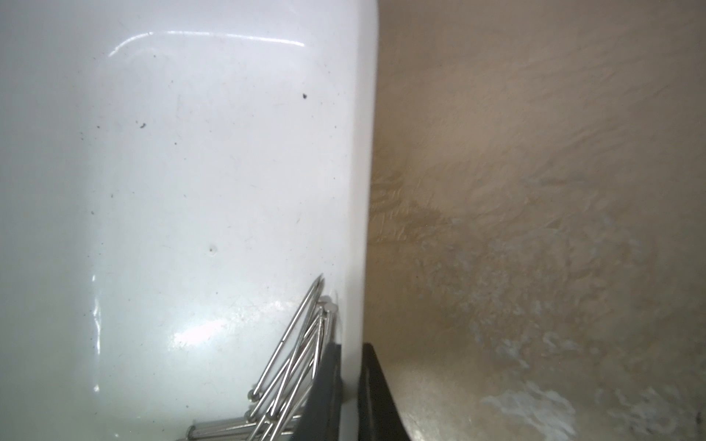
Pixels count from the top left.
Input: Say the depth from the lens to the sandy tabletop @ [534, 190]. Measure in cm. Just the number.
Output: 11.7
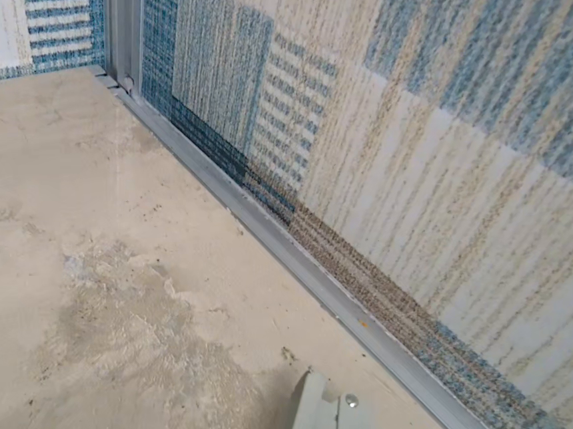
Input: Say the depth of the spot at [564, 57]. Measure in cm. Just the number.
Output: 23.4
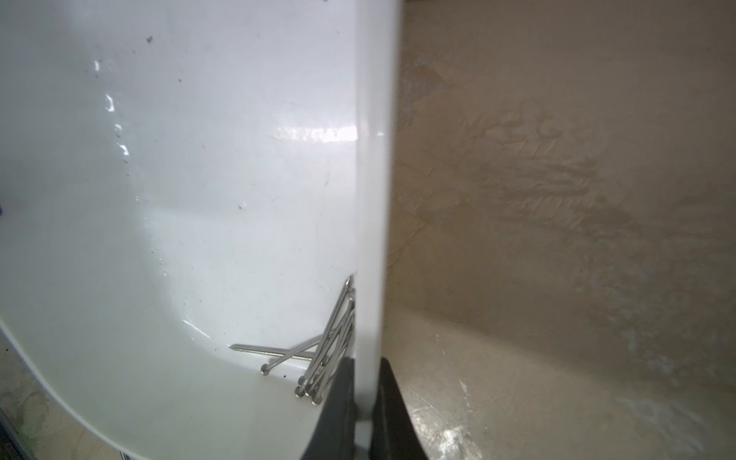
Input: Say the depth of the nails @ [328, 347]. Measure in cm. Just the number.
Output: 15.3
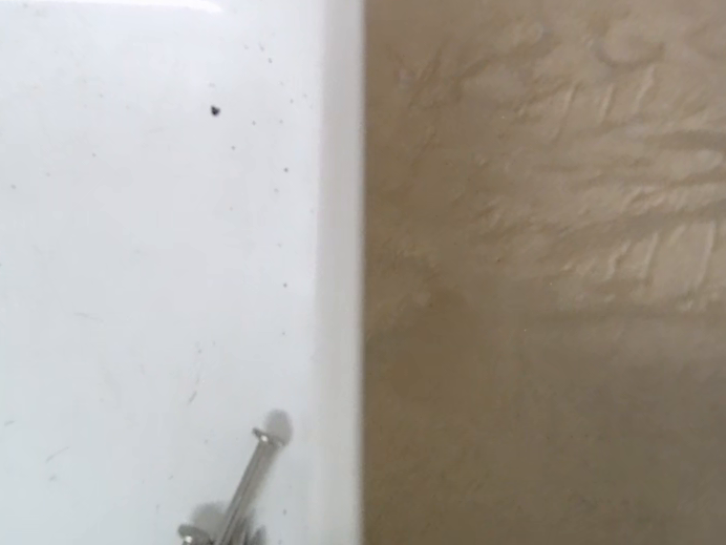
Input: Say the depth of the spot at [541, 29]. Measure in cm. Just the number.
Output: 15.0
